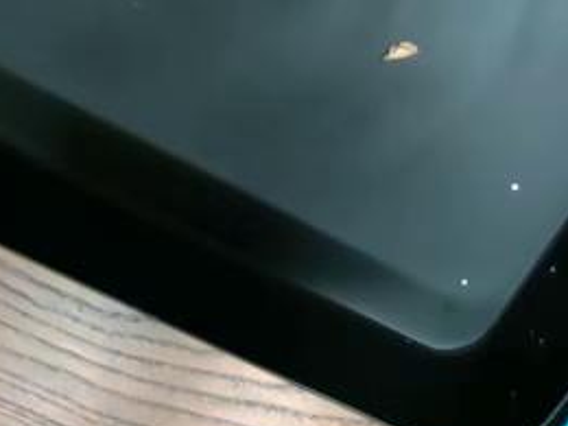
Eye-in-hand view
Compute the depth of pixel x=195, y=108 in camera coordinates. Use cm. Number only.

21.0

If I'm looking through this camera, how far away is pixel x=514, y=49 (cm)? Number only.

19.9

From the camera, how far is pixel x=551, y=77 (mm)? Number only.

201

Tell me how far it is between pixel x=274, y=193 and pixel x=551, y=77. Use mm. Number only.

88

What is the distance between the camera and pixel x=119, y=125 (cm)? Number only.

21.3

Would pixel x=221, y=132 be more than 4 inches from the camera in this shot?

yes

